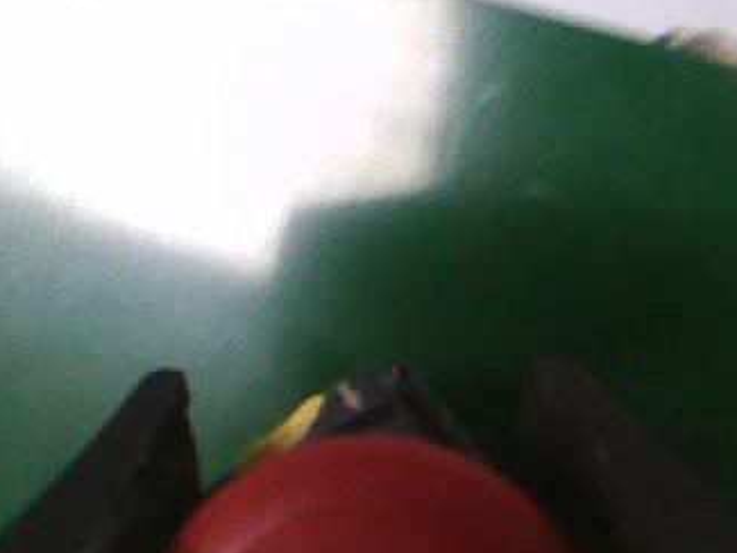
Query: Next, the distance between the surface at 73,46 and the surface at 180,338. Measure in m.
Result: about 0.050 meters
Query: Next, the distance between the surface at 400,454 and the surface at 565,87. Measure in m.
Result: about 0.103 meters
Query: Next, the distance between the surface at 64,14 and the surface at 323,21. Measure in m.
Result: about 0.042 meters
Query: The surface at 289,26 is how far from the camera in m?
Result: about 0.177 meters
